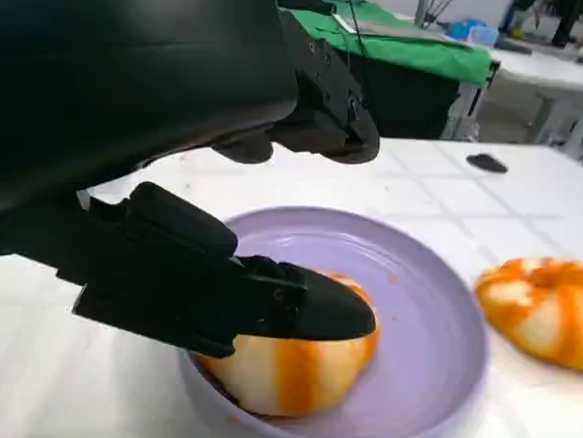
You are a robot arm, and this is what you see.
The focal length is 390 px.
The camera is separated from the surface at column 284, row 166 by 46.0 centimetres.
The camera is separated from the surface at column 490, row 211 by 43.7 centimetres.
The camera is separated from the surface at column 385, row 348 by 24.3 centimetres.
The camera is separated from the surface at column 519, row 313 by 25.4 centimetres.
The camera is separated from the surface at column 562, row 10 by 195.9 centimetres.
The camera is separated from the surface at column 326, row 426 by 19.5 centimetres.
